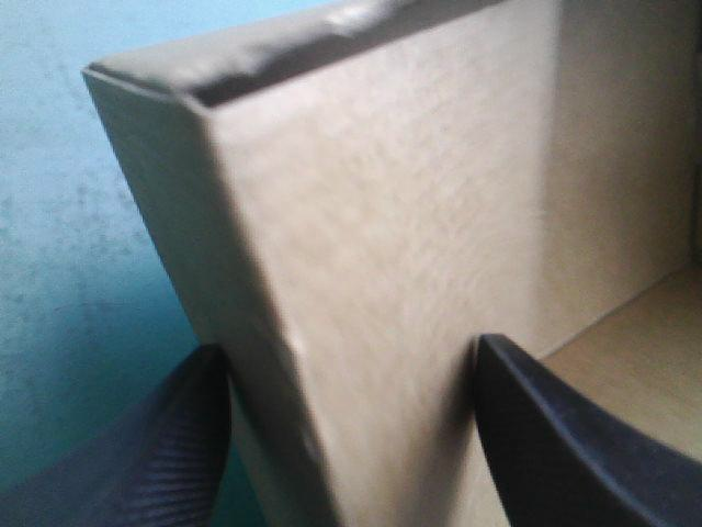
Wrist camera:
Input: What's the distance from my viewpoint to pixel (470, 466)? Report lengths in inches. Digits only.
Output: 5.1
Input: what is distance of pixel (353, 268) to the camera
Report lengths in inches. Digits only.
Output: 3.6
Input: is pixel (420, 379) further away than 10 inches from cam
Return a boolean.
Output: false
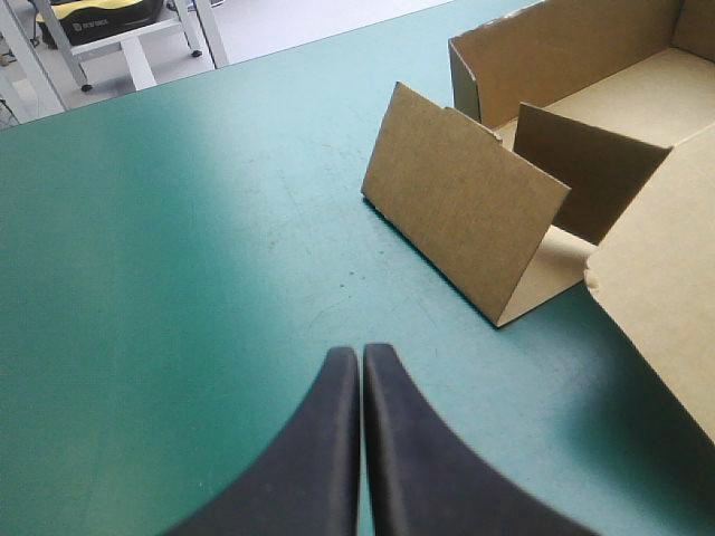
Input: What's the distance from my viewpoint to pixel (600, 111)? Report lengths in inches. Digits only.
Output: 20.3
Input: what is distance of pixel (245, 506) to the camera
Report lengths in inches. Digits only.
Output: 2.5
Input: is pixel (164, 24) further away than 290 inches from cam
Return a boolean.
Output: false
